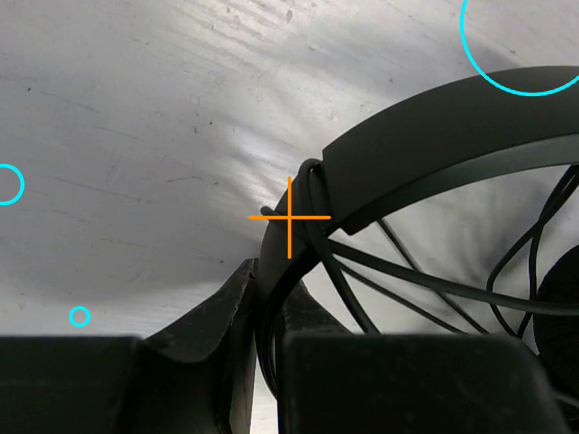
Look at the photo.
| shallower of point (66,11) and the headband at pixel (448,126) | the headband at pixel (448,126) |
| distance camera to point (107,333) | 14.8 cm |
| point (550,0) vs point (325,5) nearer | point (325,5) |
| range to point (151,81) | 11.5 cm |
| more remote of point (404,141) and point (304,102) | point (304,102) |
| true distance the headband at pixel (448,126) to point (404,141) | 0.8 cm |
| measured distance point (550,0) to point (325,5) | 8.5 cm |
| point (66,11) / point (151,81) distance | 2.5 cm |
